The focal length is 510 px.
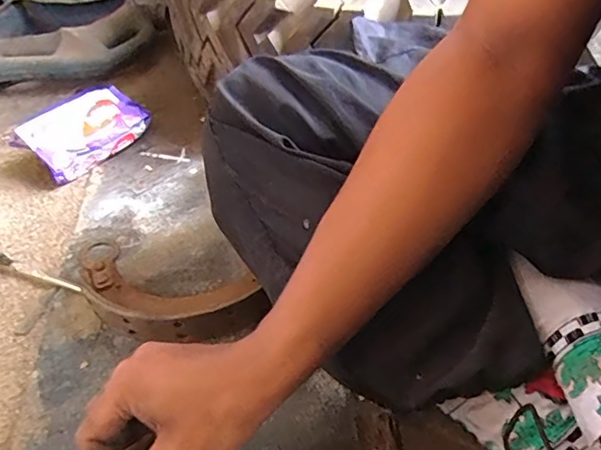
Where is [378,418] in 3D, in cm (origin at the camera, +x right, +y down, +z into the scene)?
(6.4, 16.0, 41.0)

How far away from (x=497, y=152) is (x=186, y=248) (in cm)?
37.1

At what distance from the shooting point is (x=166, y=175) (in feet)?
2.275

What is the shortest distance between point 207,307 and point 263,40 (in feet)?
1.031

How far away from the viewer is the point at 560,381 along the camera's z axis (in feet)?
1.088

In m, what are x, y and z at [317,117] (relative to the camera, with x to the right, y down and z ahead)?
(0.013, -0.080, 0.392)

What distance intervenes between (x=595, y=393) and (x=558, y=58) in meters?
0.200

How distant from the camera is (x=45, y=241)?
61.4cm

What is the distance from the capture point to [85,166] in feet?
2.309

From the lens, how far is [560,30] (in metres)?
0.291

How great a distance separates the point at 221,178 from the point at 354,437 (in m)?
0.241

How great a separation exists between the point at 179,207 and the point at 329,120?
1.012 feet

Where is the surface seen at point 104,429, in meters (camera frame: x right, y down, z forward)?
(-0.117, 0.122, 0.296)

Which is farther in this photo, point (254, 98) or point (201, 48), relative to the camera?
point (201, 48)

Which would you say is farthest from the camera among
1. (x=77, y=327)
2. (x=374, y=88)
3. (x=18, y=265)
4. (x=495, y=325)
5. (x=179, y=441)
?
(x=18, y=265)

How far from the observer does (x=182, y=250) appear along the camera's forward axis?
579 millimetres

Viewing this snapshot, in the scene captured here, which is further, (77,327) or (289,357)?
(77,327)

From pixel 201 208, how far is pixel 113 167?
170 mm

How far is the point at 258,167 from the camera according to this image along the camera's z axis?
1.322ft

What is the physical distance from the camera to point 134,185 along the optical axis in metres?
0.679

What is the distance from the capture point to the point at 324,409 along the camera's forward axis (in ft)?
1.361

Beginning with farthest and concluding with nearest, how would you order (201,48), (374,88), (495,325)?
(201,48) → (374,88) → (495,325)

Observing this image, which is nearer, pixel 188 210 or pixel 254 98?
pixel 254 98
